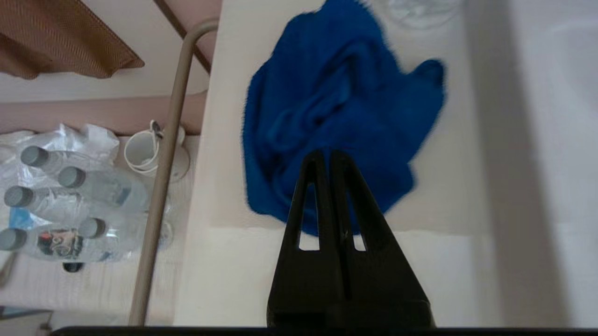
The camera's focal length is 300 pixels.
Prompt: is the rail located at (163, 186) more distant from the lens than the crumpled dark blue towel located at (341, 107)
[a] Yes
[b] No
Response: [a]

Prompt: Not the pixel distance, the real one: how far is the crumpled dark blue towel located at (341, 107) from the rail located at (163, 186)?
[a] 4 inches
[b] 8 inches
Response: [b]

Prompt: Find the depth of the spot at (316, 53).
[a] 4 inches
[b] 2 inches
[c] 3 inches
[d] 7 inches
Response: [d]

